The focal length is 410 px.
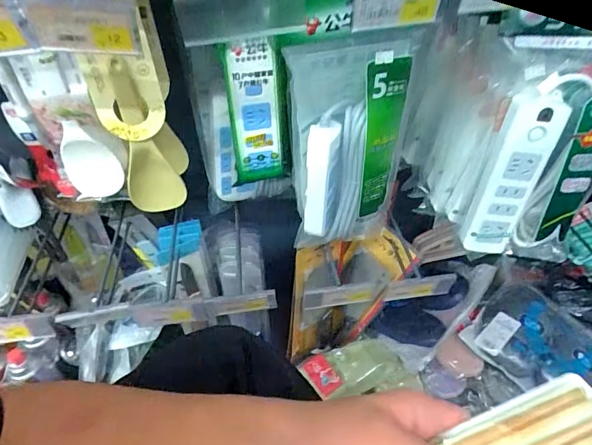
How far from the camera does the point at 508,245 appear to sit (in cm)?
53.4

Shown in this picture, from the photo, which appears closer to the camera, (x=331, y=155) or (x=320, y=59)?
(x=320, y=59)

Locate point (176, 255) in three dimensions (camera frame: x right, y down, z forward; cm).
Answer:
(-20.3, 5.5, 70.1)

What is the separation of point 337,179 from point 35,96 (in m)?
0.363

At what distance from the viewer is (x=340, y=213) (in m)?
0.582

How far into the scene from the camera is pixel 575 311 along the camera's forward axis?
94.9 cm

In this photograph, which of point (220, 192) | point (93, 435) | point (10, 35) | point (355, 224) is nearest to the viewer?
point (93, 435)

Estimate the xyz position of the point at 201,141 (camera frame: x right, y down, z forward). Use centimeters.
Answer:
(-13.7, -11.8, 59.9)

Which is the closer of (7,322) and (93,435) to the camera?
(93,435)

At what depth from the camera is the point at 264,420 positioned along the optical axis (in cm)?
27.9

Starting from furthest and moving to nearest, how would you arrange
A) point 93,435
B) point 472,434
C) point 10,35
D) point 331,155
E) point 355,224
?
point 355,224 > point 331,155 > point 10,35 > point 93,435 > point 472,434

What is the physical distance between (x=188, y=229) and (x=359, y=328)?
0.408 metres

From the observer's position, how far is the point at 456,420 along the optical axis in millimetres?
274

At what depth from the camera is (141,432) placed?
0.945ft

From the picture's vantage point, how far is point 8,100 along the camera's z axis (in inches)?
20.34

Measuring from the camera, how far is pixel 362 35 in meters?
0.443

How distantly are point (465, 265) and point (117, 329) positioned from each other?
0.755 m

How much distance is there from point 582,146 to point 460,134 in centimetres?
14.2

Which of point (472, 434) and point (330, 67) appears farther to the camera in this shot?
point (330, 67)

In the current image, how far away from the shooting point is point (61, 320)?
1.808ft

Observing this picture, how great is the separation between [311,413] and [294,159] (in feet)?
1.136

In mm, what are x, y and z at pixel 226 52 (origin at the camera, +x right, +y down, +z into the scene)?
(-74, -180, 438)
